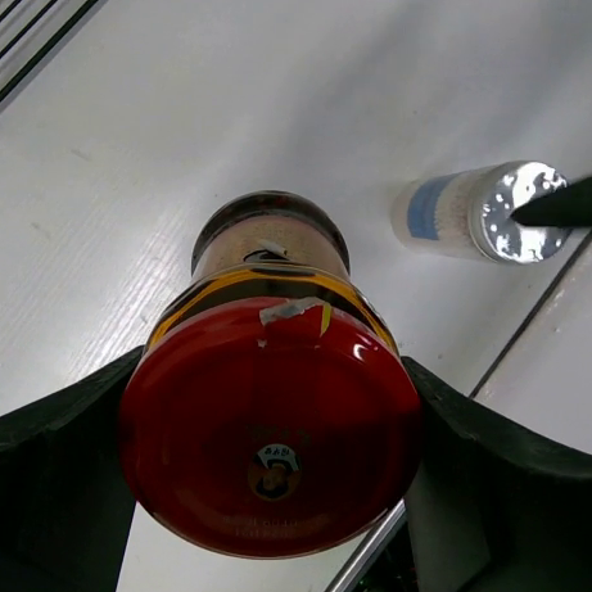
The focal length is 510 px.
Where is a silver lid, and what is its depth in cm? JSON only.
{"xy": [520, 181], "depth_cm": 27.3}
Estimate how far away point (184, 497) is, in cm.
10.9
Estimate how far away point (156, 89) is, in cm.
37.7
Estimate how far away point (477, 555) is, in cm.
7.9
